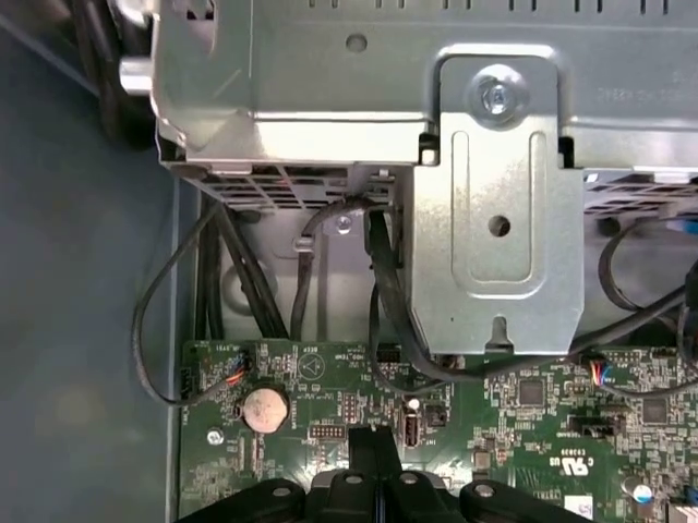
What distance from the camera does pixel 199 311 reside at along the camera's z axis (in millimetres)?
212

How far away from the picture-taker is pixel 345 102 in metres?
0.123

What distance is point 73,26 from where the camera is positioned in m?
0.115

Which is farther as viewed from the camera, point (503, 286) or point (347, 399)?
point (347, 399)

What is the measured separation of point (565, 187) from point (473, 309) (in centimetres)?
4.3

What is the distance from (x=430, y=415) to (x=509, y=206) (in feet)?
0.381

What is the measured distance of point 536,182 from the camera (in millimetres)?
121

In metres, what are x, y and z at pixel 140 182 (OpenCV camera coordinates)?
(-0.079, -0.032, 0.164)

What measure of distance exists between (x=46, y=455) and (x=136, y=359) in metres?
0.046

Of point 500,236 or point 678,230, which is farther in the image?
point 678,230

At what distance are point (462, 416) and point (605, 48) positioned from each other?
15.4 centimetres

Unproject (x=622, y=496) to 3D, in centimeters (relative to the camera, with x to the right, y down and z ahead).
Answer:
(12.7, 10.7, 19.8)

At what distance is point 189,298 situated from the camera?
0.686 ft

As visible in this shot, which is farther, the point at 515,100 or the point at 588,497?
the point at 588,497

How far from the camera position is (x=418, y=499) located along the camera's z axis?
0.095 meters

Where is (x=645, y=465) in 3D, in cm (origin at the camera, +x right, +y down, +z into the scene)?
(13.8, 9.3, 19.8)

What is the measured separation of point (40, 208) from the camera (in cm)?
11.3

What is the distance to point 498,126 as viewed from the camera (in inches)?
4.79

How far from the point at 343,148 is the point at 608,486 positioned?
197 millimetres

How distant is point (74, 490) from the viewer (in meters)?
0.128

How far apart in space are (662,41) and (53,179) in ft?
0.572
